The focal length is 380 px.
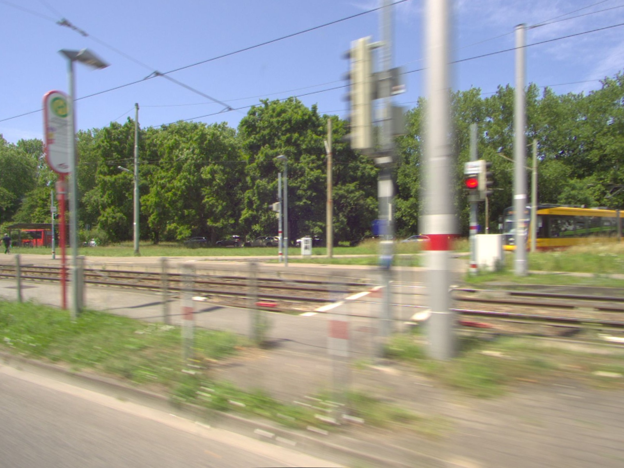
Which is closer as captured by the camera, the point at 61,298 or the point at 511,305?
the point at 61,298

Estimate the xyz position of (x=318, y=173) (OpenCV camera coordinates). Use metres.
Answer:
(0.59, -5.86, 38.68)

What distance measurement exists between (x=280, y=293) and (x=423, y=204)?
52.2 meters

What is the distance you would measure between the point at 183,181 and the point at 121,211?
11.5m

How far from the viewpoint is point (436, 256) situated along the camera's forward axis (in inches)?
161

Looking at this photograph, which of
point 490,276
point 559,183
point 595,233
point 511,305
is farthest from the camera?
point 559,183

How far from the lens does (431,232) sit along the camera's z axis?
13.5 ft

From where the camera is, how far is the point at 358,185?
4304 centimetres

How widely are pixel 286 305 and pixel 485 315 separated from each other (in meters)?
4.15

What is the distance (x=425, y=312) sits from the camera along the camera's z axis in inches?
284

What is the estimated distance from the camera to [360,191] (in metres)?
38.6

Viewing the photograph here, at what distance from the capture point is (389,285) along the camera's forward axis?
4.94 meters

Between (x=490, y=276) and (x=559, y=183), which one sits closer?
(x=490, y=276)

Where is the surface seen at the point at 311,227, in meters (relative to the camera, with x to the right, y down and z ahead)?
(-0.12, -0.67, 39.05)

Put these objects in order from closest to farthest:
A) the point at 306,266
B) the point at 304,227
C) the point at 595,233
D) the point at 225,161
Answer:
the point at 306,266, the point at 595,233, the point at 304,227, the point at 225,161

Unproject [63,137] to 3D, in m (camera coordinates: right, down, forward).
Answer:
(-4.39, -1.64, 6.63)

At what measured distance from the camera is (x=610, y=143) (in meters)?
54.0

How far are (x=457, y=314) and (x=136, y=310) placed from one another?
592 centimetres

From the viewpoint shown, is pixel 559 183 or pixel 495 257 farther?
pixel 559 183

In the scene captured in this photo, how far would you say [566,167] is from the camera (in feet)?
182

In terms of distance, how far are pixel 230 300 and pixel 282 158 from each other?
8.22m

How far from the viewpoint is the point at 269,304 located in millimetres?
8119

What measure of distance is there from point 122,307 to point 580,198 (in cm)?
6244
